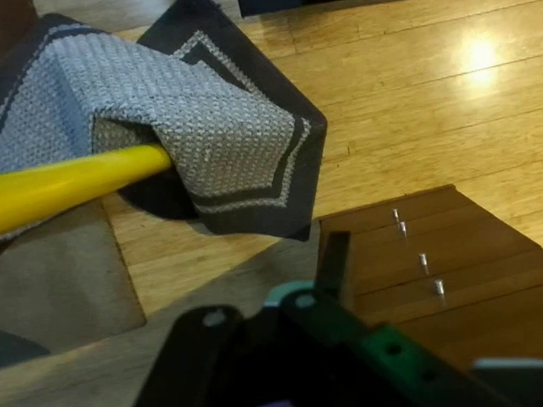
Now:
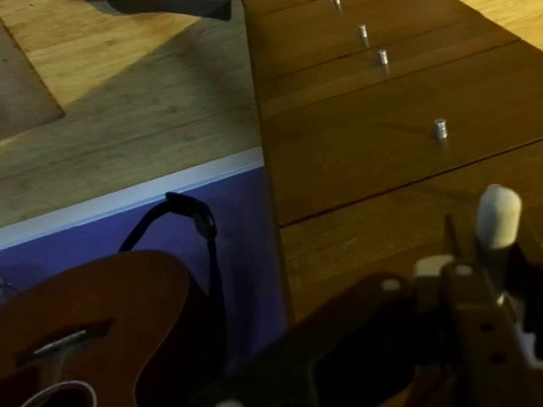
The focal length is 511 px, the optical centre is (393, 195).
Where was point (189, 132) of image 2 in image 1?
hidden
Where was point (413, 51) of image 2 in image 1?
[470, 281]
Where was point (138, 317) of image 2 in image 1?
out of view
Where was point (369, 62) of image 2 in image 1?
[425, 291]
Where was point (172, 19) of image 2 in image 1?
[257, 239]
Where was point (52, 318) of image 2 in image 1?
out of view
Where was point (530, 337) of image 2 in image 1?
on the gripper
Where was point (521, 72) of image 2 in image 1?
out of view
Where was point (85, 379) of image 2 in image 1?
out of view
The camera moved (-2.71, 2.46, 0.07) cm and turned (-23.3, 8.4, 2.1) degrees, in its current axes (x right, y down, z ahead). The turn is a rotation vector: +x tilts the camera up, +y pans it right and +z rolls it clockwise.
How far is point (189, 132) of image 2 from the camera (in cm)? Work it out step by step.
In image 1: hidden, so can't triangulate
Depth by eye ≈ 139.0 cm
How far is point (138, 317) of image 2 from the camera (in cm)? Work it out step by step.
In image 1: out of view, so can't triangulate
Depth by eye ≈ 75.5 cm
